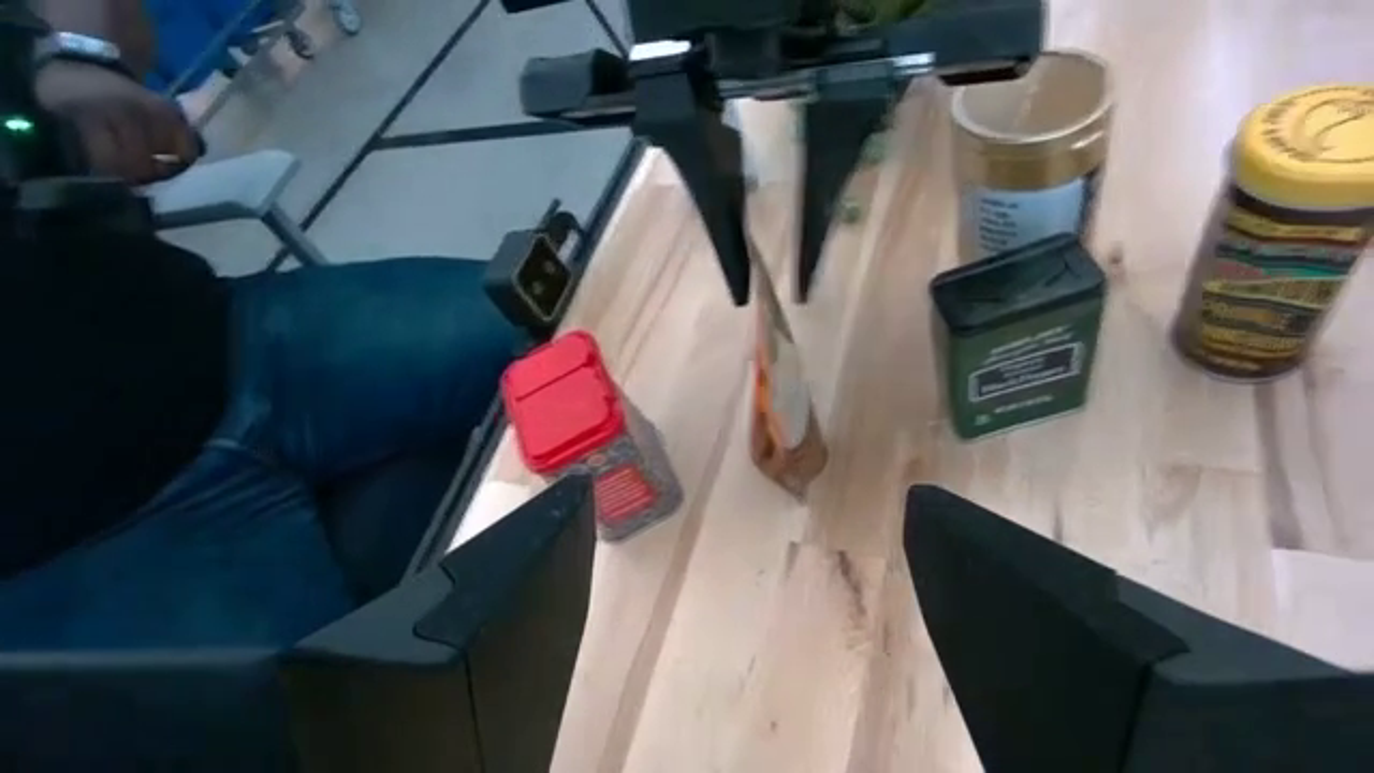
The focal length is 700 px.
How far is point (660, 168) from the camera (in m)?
0.512
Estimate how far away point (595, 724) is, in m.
0.299
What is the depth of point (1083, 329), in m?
0.263
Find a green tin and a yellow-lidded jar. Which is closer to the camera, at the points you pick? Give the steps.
Green tin: pixel (1018, 301), depth ≈ 25.0 cm
Yellow-lidded jar: pixel (1291, 226), depth ≈ 22.7 cm
Comparison: 22.7 < 25.0
Closer to the camera: yellow-lidded jar
